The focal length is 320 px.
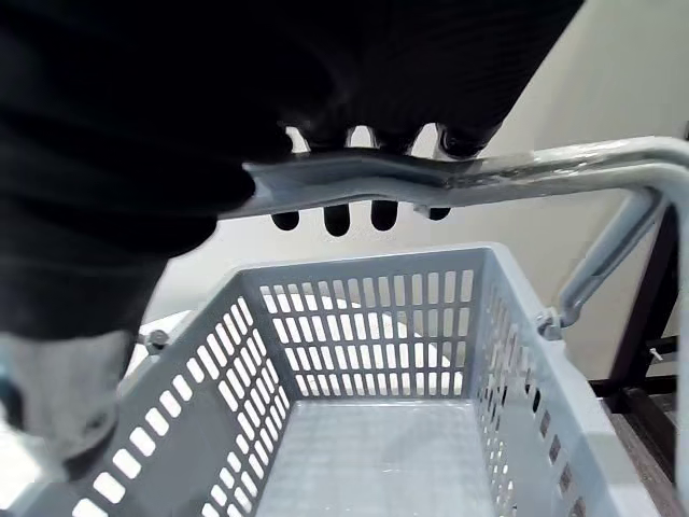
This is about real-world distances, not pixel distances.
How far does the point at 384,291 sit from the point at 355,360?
108mm

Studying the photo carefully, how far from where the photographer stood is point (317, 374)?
0.396 meters

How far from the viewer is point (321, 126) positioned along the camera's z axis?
6.5cm

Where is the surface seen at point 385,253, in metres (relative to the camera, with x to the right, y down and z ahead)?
(0.048, -0.017, 0.308)

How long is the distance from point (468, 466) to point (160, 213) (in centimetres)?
36.8

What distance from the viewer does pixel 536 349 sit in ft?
0.552

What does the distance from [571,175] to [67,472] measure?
0.205 metres

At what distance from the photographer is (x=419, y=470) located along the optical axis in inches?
12.83

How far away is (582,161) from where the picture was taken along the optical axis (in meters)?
0.082

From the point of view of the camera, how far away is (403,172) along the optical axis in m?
0.077

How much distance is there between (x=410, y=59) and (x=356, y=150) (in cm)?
2.5

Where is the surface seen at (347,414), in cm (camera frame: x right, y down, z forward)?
(1.4, 17.2, 39.0)

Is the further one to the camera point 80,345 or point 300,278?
point 300,278

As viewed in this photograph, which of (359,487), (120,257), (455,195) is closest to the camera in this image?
(120,257)

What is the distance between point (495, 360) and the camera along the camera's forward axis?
247 millimetres

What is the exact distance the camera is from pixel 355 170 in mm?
78

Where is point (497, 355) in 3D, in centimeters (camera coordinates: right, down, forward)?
(12.0, 6.3, 24.1)

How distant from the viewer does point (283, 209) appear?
89mm

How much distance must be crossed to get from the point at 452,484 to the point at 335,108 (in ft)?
1.180

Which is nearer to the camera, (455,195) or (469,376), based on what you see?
(455,195)

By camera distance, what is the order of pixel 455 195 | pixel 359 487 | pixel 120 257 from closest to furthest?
1. pixel 120 257
2. pixel 455 195
3. pixel 359 487

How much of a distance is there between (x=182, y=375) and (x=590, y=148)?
10.69 inches
